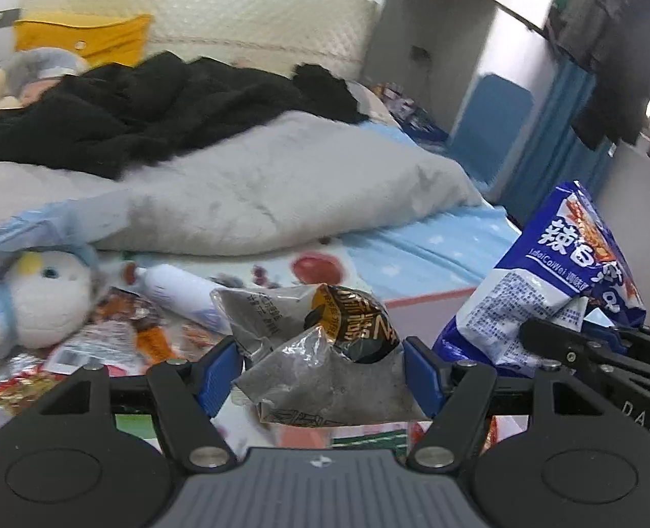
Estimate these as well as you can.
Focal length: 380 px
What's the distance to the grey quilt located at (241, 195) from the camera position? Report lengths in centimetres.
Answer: 64.9 centimetres.
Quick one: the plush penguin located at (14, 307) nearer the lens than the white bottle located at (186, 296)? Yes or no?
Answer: Yes.
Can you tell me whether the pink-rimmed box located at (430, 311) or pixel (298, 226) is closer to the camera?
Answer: The pink-rimmed box located at (430, 311).
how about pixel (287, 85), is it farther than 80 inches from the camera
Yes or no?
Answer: No.
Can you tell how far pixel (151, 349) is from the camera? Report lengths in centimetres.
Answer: 41.0 centimetres.
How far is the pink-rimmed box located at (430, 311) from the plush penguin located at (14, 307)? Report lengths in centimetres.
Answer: 52.6 centimetres.
